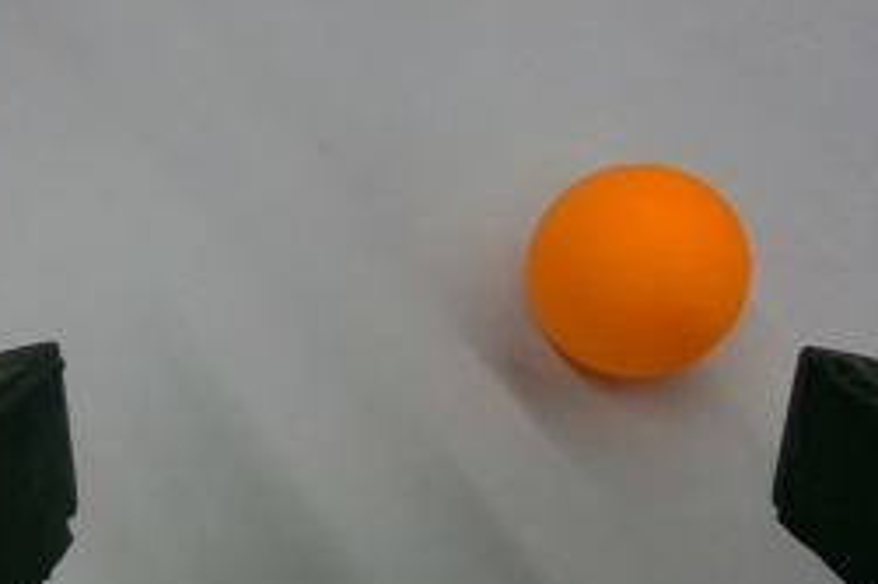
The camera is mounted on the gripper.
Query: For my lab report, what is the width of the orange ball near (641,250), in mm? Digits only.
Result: 37
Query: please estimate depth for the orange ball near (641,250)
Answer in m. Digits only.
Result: 0.13
